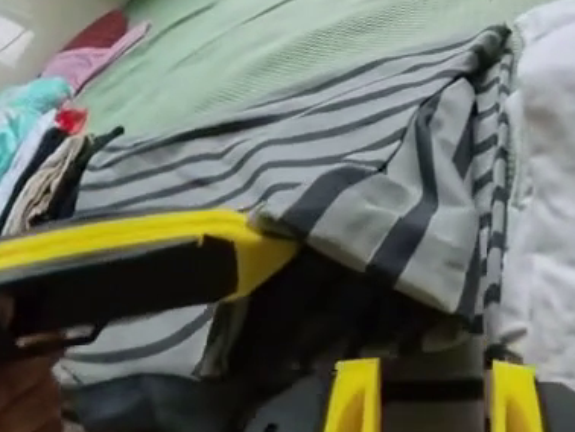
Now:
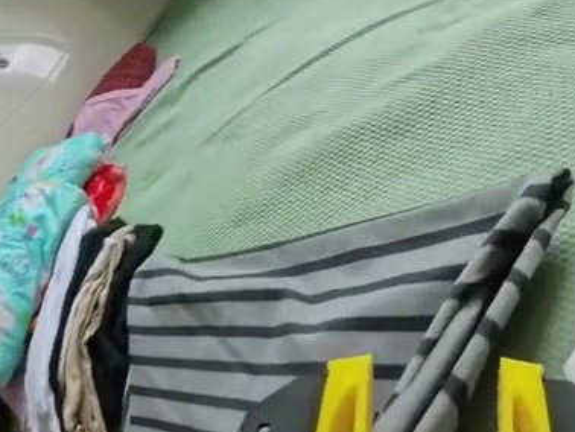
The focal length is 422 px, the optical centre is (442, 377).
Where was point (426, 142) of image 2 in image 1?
[383, 34]
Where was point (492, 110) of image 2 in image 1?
[440, 12]
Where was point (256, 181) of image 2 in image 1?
[224, 78]
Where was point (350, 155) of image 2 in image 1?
[315, 48]
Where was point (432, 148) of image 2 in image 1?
[388, 36]
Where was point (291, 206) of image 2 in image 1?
[256, 87]
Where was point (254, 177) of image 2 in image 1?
[222, 76]
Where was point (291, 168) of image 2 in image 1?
[259, 63]
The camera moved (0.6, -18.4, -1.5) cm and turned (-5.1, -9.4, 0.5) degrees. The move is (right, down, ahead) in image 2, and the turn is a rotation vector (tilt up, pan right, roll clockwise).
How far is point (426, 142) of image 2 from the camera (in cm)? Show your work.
In image 1: (383, 34)
Lens distortion: too large to triangulate
Depth ≈ 35.2 cm
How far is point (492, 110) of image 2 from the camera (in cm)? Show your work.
In image 1: (440, 12)
Lens distortion: too large to triangulate
Depth ≈ 33.1 cm
